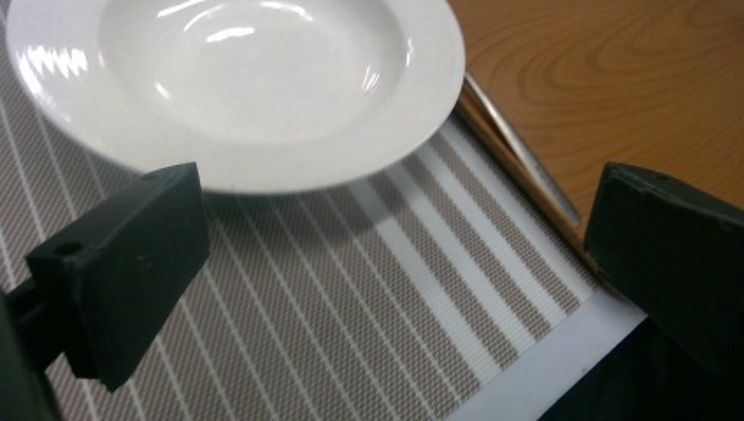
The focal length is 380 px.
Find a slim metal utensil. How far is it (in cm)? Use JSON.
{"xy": [537, 172], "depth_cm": 21.0}
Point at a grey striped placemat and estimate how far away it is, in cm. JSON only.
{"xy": [381, 286], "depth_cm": 16.9}
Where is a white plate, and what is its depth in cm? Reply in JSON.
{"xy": [290, 92], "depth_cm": 20.8}
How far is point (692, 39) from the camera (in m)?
0.315
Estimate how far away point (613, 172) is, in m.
0.078
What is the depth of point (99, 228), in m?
0.060
